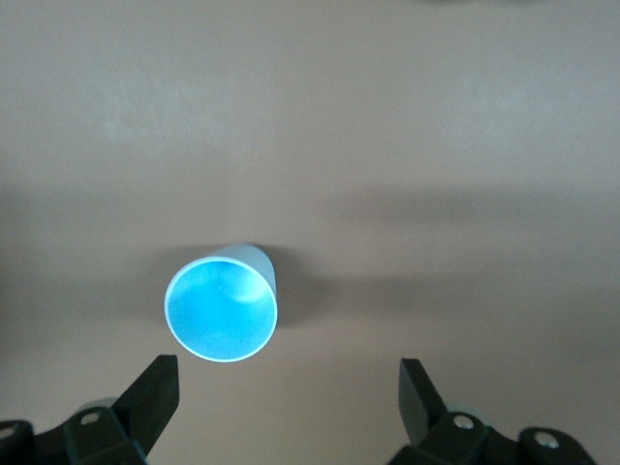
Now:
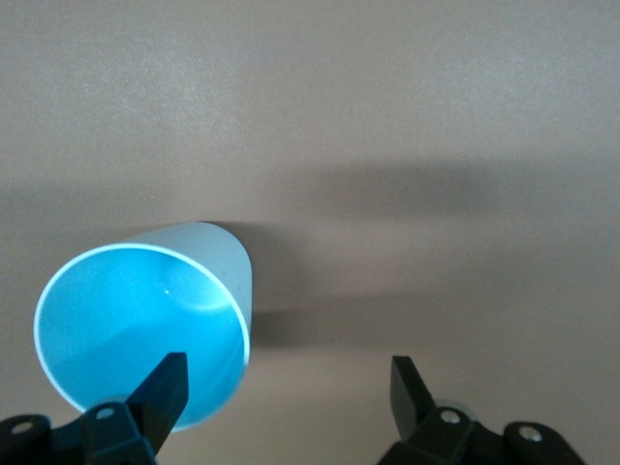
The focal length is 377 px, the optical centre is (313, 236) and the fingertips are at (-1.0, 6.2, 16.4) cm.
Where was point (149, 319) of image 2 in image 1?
[205, 306]
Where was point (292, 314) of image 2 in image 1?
[311, 302]
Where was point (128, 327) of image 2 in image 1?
[190, 313]
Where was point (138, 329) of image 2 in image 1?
[196, 314]
